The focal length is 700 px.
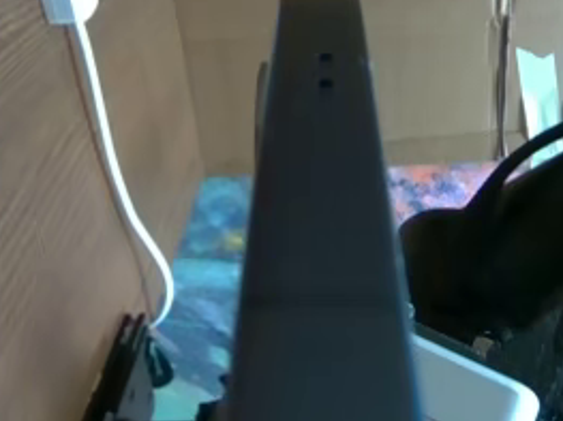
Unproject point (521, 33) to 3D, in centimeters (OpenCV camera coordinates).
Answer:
(32.4, -24.0, 91.3)

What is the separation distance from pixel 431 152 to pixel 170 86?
1.296ft

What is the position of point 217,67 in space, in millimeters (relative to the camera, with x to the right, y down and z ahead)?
(-90, -202, 974)

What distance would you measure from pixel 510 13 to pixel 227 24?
38.0 centimetres

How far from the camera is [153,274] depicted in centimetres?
76.2

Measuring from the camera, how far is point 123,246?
2.218ft

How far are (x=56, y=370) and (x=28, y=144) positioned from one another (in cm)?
16.7

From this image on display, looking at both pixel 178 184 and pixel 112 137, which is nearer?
pixel 112 137

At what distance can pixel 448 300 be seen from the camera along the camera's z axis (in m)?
0.243

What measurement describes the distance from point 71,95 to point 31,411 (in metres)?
0.246

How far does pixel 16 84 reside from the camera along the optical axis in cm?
48.2

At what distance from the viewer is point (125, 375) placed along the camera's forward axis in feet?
2.018

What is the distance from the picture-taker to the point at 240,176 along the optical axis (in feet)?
3.505

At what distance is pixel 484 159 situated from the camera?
1.019m

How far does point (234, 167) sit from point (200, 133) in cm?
7.7

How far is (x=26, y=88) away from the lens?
19.53 inches

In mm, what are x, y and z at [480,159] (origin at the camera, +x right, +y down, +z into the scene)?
(296, -77, 1020)

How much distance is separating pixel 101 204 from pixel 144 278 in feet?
0.433

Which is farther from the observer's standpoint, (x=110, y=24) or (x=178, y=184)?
(x=178, y=184)

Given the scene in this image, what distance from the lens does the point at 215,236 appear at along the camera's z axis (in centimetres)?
111.6
